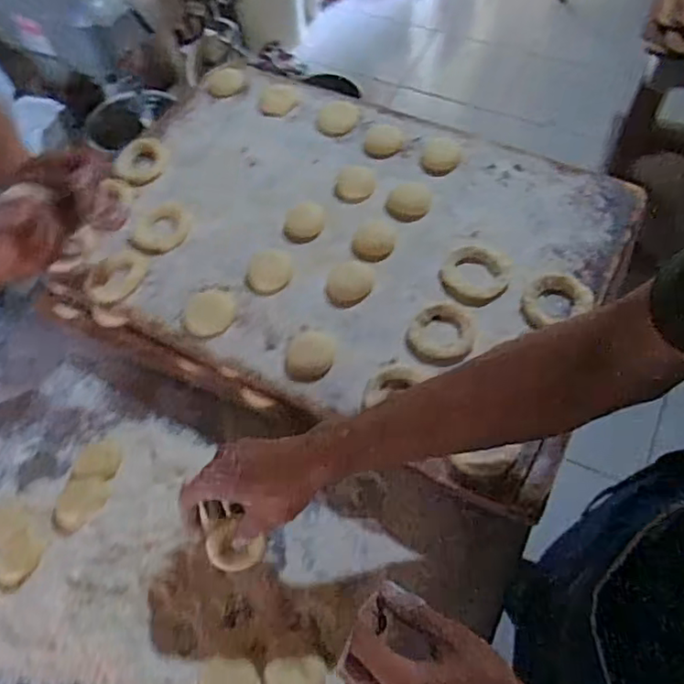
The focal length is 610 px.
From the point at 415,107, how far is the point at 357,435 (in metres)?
2.183

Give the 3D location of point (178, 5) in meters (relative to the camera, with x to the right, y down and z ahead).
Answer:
(-0.486, -0.996, 1.823)

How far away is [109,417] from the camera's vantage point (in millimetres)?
652

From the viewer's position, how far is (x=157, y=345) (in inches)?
25.30

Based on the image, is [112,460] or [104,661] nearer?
[104,661]

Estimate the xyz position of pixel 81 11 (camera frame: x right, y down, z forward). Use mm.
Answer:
(-611, -774, 1441)

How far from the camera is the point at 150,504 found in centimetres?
58.2

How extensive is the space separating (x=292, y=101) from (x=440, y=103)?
6.070 feet

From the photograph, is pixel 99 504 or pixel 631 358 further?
pixel 99 504

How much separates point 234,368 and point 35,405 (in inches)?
9.07

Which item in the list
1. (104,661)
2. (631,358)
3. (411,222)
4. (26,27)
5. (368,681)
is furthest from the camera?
(26,27)

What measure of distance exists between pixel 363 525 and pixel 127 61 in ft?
4.866

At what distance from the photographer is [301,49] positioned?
239.6 cm

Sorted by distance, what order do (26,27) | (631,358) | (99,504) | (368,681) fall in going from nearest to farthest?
(368,681) → (631,358) → (99,504) → (26,27)

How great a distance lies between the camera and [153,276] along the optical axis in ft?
2.193

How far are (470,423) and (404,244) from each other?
269mm

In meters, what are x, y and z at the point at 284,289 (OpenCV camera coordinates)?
(-0.061, -0.055, 0.649)

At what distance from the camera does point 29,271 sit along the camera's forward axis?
561 mm

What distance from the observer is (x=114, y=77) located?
1628mm

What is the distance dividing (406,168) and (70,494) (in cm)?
50.9

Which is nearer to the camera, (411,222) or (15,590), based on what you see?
(15,590)

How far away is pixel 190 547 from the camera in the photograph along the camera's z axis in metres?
0.558

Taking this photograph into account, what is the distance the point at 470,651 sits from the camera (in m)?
0.404
